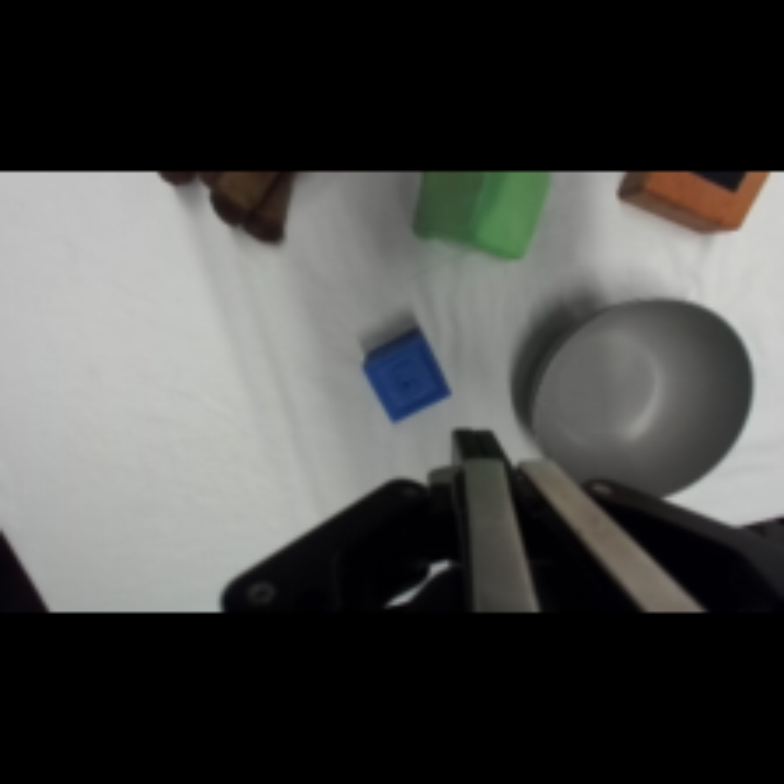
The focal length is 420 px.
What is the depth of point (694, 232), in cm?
36.7
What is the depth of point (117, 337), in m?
0.384
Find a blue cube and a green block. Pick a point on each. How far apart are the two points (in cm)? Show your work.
Blue cube: at (404, 372), depth ≈ 34.8 cm
Green block: at (495, 215), depth ≈ 32.2 cm
Gap in the image plane ≈ 13.7 cm
Depth gap = 34.8 − 32.2 = 2.6 cm
Straight-line distance = √(gap in the image plane² + depth gap²) = √(13.7² + 2.6²) = 13.9 cm
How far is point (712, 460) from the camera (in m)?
0.369
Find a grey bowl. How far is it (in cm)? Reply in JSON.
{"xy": [652, 397], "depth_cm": 40.2}
